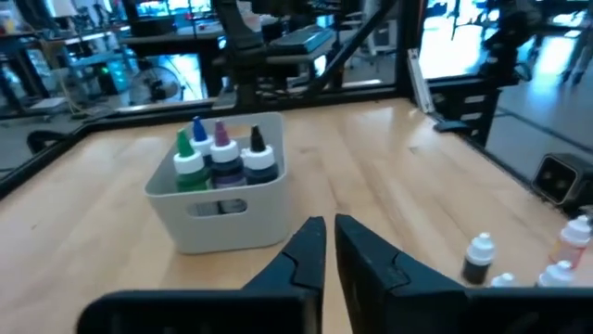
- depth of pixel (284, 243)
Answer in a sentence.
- The depth is 12.5 in.
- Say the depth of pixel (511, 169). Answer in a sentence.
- I'd say 15.6 in.
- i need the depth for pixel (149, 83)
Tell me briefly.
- 128.8 in or so.
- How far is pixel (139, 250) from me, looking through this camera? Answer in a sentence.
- That's 12.9 in.
